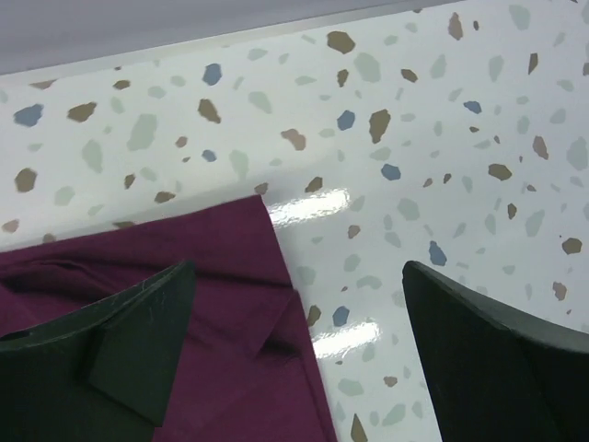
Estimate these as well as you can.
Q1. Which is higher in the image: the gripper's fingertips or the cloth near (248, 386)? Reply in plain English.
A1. In the image, the gripper's fingertips appear higher than the cloth near (248, 386).

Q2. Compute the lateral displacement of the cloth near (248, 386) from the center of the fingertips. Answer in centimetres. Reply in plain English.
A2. 3.6 cm to the left.

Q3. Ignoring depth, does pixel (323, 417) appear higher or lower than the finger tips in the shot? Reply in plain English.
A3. Pixel (323, 417) is lower in the shot.

